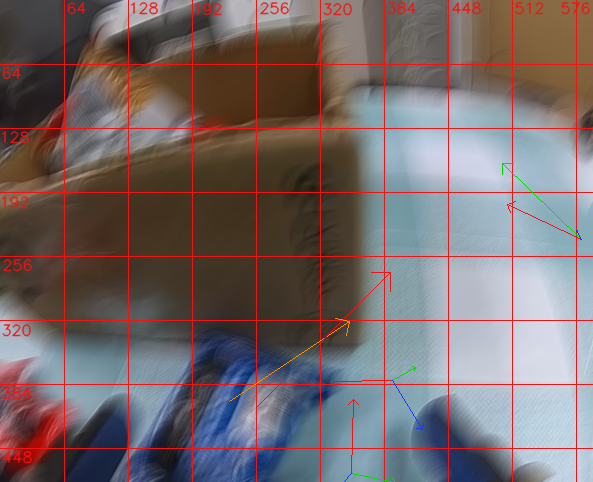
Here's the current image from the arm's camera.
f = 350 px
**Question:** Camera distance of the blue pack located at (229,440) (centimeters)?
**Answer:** 11.5cm

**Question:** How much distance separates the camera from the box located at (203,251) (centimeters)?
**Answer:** 12.2cm

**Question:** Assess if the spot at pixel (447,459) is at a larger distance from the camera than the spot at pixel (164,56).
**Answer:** Nope

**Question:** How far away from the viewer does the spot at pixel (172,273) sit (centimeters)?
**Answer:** 13.1cm

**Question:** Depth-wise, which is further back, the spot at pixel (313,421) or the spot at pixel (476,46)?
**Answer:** The spot at pixel (476,46)

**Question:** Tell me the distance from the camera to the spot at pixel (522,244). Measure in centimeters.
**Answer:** 20.5cm

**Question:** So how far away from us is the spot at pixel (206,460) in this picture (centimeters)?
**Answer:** 11.0cm

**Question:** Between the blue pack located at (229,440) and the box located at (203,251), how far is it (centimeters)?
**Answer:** 7.2cm

